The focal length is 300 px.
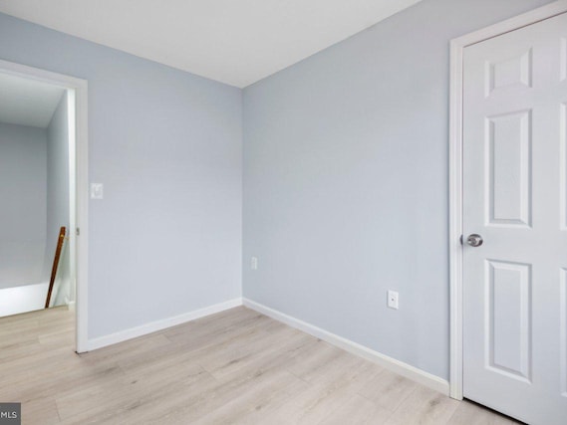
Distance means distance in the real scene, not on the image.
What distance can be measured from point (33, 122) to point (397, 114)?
6055 mm

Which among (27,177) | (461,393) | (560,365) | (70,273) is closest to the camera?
(560,365)

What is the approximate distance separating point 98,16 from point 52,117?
3889 mm

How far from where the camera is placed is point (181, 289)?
2.75 meters

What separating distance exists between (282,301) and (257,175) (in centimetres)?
125

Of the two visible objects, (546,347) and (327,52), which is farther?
(327,52)

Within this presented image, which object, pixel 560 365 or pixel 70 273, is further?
pixel 70 273

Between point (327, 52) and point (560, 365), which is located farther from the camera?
point (327, 52)

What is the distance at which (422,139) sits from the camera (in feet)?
6.15

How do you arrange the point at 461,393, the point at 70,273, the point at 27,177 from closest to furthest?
the point at 461,393, the point at 70,273, the point at 27,177

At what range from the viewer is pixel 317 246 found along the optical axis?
2.50 m

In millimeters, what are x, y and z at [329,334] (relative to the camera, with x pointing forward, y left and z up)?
(2402, -362, -976)

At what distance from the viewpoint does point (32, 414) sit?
1.52m

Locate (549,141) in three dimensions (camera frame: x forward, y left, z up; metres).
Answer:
(1.45, -1.24, 0.33)

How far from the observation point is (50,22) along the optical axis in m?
1.94

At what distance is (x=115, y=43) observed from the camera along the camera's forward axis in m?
2.22

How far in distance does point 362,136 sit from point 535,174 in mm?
1002

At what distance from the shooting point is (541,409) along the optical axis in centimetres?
149

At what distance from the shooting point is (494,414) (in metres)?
1.62

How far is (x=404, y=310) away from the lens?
77.8 inches

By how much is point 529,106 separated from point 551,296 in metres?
0.91

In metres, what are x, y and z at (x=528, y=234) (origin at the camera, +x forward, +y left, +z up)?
(1.52, -1.20, -0.11)

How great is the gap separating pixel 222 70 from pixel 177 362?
2464mm
